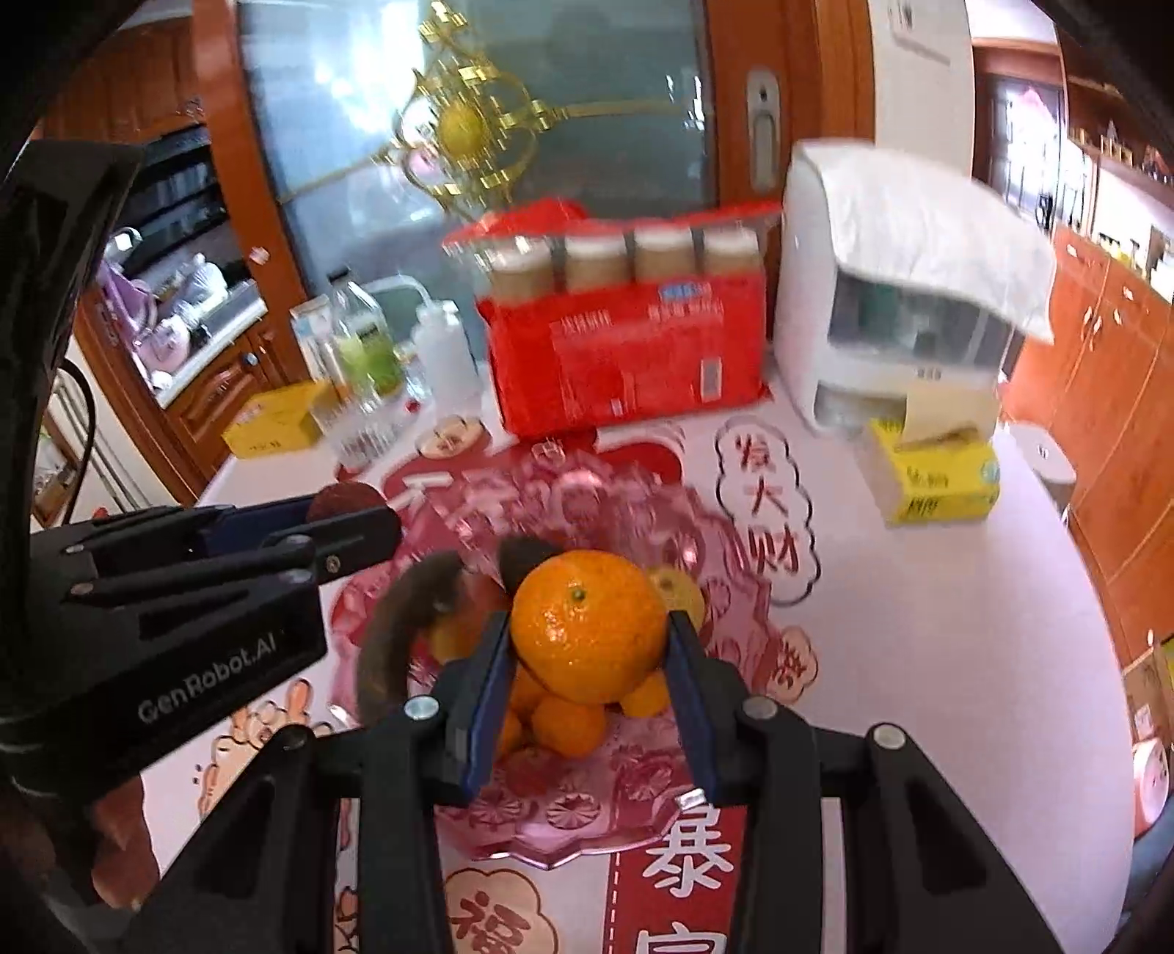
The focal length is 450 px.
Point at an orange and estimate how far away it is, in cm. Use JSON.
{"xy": [588, 614], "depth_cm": 10.1}
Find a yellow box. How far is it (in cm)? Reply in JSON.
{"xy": [275, 422], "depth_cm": 49.7}
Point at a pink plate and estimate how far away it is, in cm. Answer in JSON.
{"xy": [544, 809], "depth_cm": 19.6}
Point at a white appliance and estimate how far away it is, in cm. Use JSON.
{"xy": [910, 273], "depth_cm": 25.0}
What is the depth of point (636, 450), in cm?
44.1
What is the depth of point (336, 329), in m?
0.486
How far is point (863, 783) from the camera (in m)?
0.058
